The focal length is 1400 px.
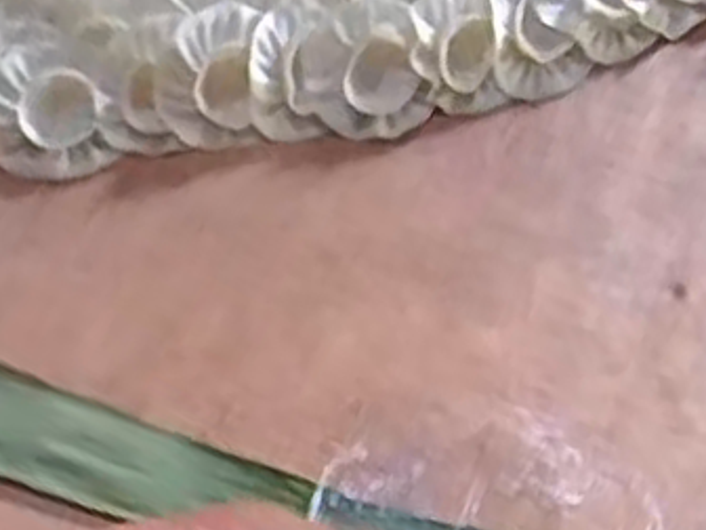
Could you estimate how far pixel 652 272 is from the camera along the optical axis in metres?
0.671

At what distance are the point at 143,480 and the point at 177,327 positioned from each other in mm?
78

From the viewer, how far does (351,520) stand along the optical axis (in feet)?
1.966

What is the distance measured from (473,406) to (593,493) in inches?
2.88

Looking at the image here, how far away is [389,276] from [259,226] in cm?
7.3

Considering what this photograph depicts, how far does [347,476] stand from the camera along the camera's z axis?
61.4cm

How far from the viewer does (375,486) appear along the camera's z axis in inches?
23.96

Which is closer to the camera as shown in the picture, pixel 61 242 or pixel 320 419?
pixel 320 419

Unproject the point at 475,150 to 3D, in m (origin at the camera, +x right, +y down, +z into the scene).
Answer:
(0.065, -0.060, 0.730)

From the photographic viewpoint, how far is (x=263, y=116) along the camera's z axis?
753mm

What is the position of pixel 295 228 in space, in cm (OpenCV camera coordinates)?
(-2.8, -1.8, 70.5)

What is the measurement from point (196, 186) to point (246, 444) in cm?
15.8

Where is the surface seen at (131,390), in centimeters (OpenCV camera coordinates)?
(-10.1, 5.8, 66.1)

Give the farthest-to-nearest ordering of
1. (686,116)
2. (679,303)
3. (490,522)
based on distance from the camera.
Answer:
(686,116) > (679,303) > (490,522)

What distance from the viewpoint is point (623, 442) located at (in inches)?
24.01

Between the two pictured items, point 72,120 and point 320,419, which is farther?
point 72,120

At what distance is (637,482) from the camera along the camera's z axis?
59.5 cm

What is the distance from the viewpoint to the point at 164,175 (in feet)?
2.440

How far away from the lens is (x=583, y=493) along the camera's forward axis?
591 mm

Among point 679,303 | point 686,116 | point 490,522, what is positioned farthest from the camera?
point 686,116

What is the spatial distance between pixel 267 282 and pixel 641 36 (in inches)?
9.83

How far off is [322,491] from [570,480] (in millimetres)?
108
